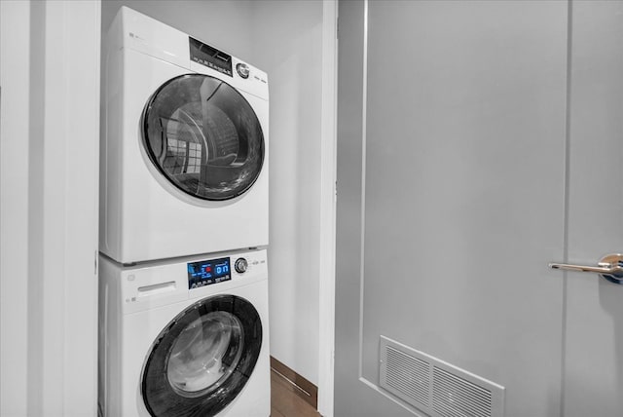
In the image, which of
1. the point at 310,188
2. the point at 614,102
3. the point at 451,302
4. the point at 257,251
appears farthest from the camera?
the point at 310,188

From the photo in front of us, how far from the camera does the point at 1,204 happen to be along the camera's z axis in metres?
0.85

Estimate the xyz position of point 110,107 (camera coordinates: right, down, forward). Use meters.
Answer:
(-0.76, -0.38, 1.06)

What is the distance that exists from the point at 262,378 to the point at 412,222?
1.00 metres

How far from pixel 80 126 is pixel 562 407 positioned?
5.52ft

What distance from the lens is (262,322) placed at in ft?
4.32

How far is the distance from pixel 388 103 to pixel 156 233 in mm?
1052

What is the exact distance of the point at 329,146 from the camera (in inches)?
55.8

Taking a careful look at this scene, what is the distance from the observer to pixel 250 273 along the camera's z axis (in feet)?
4.25

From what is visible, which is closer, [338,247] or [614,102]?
[614,102]

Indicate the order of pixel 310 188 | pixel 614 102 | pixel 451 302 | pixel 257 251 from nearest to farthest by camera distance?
pixel 614 102 → pixel 451 302 → pixel 257 251 → pixel 310 188

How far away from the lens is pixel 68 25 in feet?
2.92

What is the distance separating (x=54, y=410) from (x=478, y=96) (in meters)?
1.69

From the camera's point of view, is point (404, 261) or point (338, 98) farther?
point (338, 98)

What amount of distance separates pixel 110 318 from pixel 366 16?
5.28 ft

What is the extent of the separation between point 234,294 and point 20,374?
679 millimetres

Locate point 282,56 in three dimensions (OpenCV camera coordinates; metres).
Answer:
(-0.18, -0.96, 1.79)

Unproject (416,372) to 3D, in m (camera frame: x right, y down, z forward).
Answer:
(0.41, 0.64, 1.11)

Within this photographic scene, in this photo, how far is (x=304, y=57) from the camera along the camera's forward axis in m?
1.62

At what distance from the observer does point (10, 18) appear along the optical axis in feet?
2.78

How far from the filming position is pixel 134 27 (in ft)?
3.26

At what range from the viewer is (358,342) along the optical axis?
131 centimetres

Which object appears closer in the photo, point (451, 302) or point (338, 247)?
point (451, 302)
